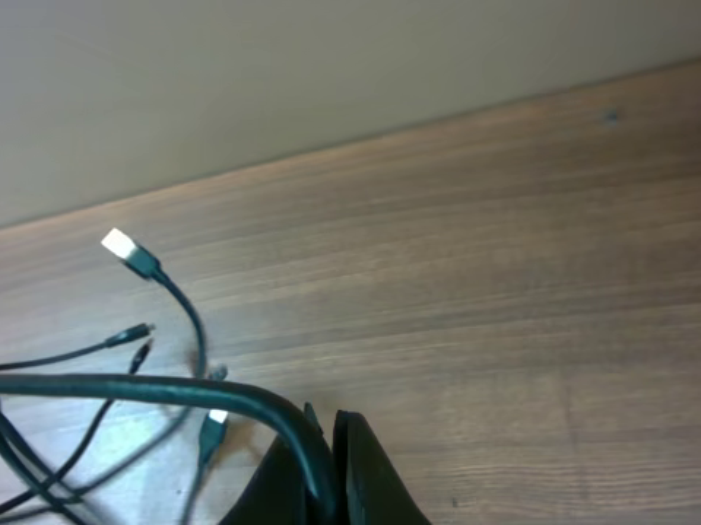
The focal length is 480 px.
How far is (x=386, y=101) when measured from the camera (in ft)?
1.647

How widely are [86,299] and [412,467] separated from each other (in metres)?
0.402

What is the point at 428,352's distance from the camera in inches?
16.27

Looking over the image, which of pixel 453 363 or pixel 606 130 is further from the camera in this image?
pixel 606 130

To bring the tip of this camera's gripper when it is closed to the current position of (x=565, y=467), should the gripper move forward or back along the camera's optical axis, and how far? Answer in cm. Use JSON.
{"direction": "forward", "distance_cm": 25.7}

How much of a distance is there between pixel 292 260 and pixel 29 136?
319 mm

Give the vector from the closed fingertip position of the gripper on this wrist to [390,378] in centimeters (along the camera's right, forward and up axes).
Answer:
(3.8, 31.5, -6.5)

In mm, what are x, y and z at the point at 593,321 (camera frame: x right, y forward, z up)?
(198, 394, -48)

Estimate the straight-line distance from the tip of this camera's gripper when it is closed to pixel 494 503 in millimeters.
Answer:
313

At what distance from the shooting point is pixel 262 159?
560mm

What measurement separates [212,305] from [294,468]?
43.9 cm

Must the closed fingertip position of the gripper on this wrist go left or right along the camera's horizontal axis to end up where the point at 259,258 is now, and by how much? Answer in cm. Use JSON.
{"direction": "left", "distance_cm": 9.3}

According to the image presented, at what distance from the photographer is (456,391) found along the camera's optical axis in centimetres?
39.3

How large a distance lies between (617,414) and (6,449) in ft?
1.803

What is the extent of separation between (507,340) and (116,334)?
0.395 m

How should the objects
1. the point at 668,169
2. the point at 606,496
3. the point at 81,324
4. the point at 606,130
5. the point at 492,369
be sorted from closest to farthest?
the point at 606,496, the point at 492,369, the point at 668,169, the point at 606,130, the point at 81,324

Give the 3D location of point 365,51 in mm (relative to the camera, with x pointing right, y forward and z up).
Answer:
(14, 447, 199)

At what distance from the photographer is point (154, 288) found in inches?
20.24

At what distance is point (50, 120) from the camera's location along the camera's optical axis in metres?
0.480

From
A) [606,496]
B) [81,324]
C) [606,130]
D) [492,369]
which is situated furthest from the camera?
[81,324]

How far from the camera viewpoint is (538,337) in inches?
15.66

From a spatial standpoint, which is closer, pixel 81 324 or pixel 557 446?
pixel 557 446

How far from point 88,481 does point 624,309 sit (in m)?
0.497

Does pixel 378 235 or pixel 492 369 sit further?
pixel 378 235

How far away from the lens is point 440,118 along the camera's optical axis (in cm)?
52.7

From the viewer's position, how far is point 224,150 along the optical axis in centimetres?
54.2

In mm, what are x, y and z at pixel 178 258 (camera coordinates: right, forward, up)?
(-193, 524, 4)
